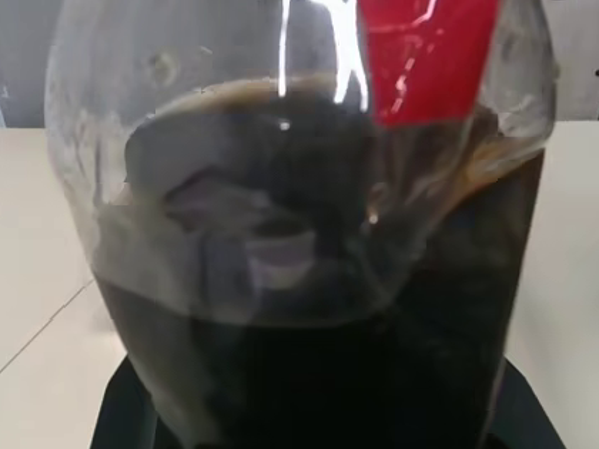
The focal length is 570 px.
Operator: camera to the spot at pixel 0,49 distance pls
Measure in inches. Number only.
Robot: 29.0
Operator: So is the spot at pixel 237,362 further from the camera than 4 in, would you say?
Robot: No
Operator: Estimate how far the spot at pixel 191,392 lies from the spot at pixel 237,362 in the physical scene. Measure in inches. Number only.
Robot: 0.3
